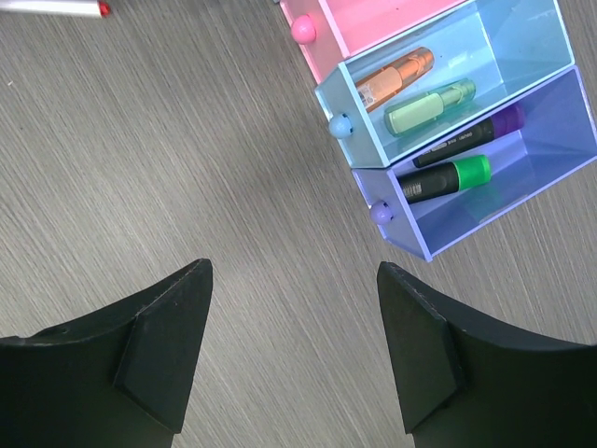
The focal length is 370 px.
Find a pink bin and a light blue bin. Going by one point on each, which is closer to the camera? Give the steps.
Pink bin: pixel (332, 30), depth ≈ 22.7 cm
Light blue bin: pixel (506, 46), depth ≈ 30.8 cm
Depths: 22.7 < 30.8
Closer: pink bin
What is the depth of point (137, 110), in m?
0.282
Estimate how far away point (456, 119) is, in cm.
27.5
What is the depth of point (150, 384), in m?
0.090
